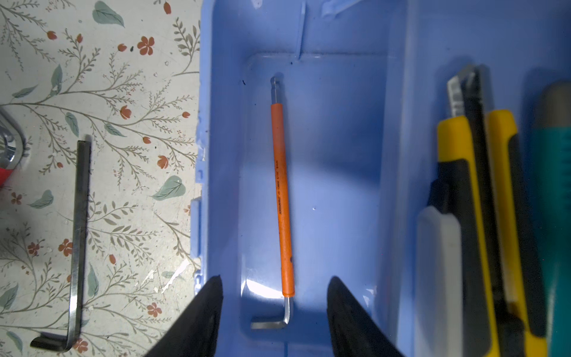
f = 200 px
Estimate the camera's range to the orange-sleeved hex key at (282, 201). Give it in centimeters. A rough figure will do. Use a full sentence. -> Measured from the camera, the orange-sleeved hex key at (282, 201) is 17 centimeters away.
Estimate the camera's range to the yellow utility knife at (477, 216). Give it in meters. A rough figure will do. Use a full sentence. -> The z-distance from the camera to the yellow utility knife at (477, 216) is 0.09 meters.
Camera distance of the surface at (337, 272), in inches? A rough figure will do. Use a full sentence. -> The distance from the camera to the surface at (337, 272) is 7 inches.
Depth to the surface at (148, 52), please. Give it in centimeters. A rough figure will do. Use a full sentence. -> Relative to the camera, the surface at (148, 52) sits at a depth of 18 centimeters.
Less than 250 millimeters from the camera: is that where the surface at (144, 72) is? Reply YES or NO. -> YES.
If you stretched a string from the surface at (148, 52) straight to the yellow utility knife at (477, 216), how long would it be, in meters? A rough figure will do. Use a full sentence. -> The surface at (148, 52) and the yellow utility knife at (477, 216) sit about 0.26 meters from each other.
